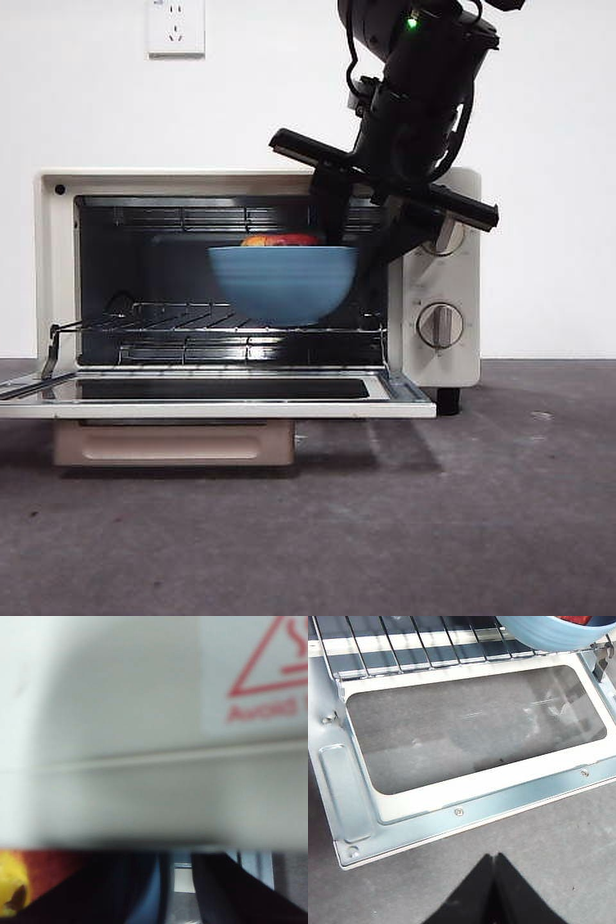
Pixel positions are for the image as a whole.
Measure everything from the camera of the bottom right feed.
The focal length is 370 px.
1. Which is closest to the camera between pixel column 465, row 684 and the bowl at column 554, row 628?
The bowl at column 554, row 628.
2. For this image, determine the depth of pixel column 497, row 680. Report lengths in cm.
Approximately 39.7 centimetres.
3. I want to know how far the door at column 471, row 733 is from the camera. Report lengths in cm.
Approximately 36.1 centimetres.
